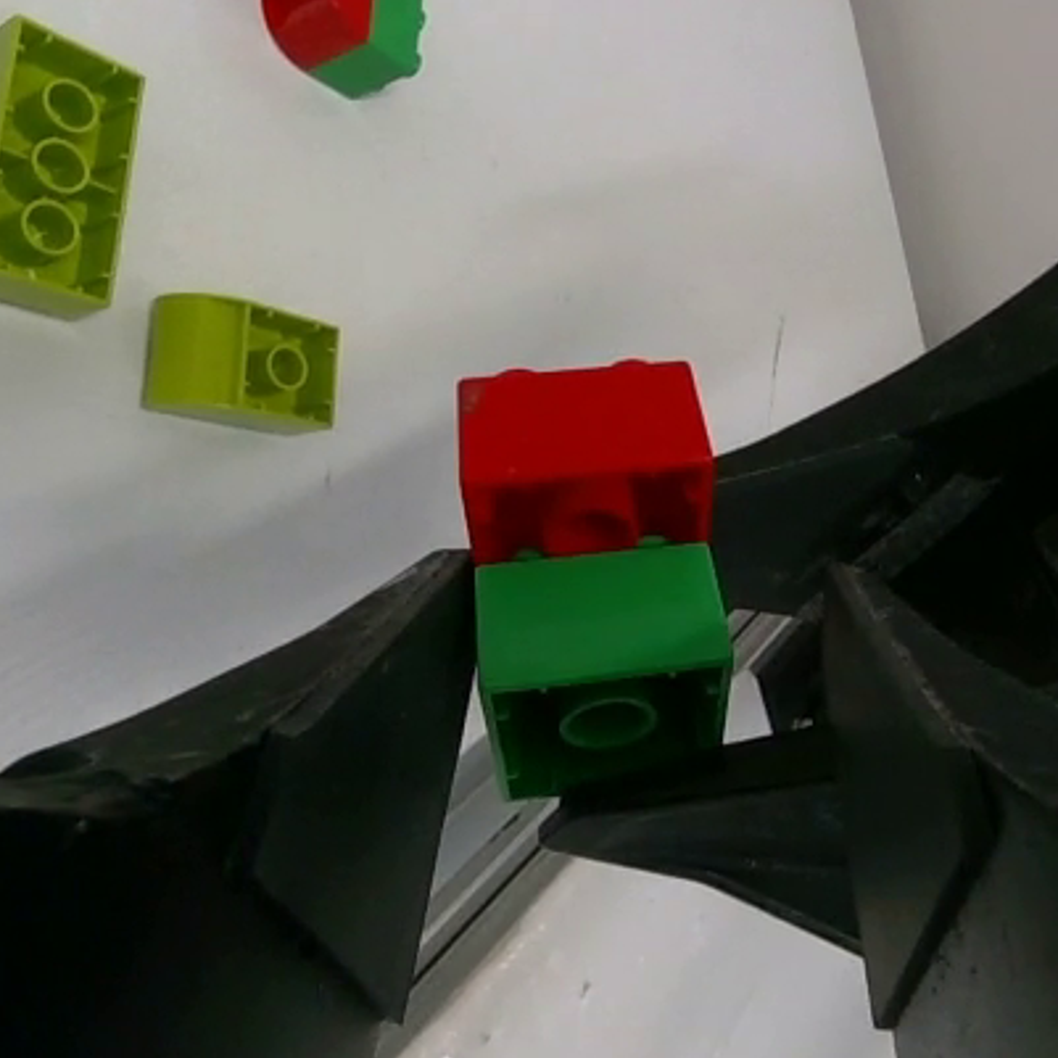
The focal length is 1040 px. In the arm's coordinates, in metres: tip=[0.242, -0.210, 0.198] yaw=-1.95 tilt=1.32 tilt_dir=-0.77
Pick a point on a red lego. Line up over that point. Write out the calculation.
Red lego: pixel (576, 457)
Spot straight below the gripper: (26, 626)
Offset right in the picture ≈ -0.022 m (measured parallel to the ground, though from here the point appears right of the landing spot)
Offset up in the picture ≈ 0.013 m
Picture right, in the arm's axes = (cos(yaw), sin(yaw)) = (cos(-1.95), sin(-1.95)) = (-0.370, -0.929)
Picture up, in the arm's axes = (-sin(yaw), cos(yaw)) = (0.929, -0.370)
Move = offset right × picture right + offset up × picture up = -0.022 × (-0.370, -0.929) + 0.013 × (0.929, -0.370) = (0.020, 0.016) m
Goal = tip + move = (0.242, -0.210) + (0.020, 0.016) = (0.262, -0.194) m
Length of the move = √(0.020² + 0.016²) = 0.026 m
Lined up to begin with (within 0.02 m)? 0.026 ≥ 0.02, so no
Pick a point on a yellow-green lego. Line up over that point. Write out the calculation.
Yellow-green lego: pixel (32, 233)
Spot straight below the gripper: (26, 626)
Offset right in the picture ≈ -0.021 m
Offset up in the picture ≈ 0.090 m
Picture right, in the arm's axes = (cos(yaw), sin(yaw)) = (cos(-1.95), sin(-1.95)) = (-0.370, -0.929)
Picture up, in the arm's axes = (-sin(yaw), cos(yaw)) = (0.929, -0.370)
Move = offset right × picture right + offset up × picture up = -0.021 × (-0.370, -0.929) + 0.090 × (0.929, -0.370) = (0.091, -0.014) m
Goal = tip + move = (0.242, -0.210) + (0.091, -0.014) = (0.333, -0.224) m
Length of the move = √(0.091² + (-0.014)²) = 0.092 m
Lined up to begin with (within 0.02 m)? 0.092 ≥ 0.02, so no
